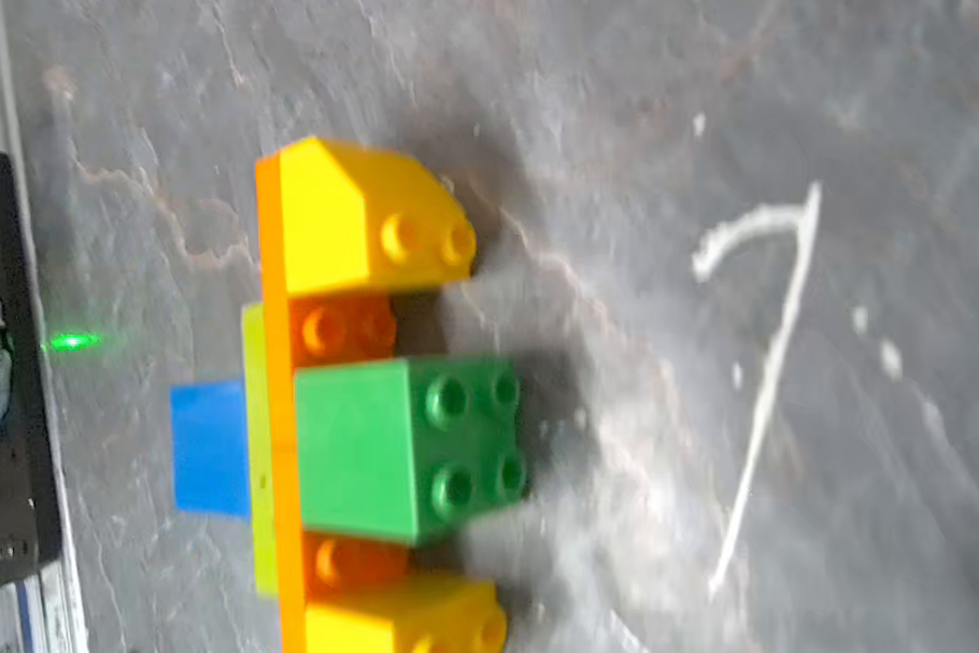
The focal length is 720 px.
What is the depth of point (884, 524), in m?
0.11
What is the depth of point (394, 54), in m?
0.19
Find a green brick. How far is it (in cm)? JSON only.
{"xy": [409, 449], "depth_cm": 13.8}
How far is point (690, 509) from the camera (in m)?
0.13
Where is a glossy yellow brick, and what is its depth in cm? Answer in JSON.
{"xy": [401, 647], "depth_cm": 14.2}
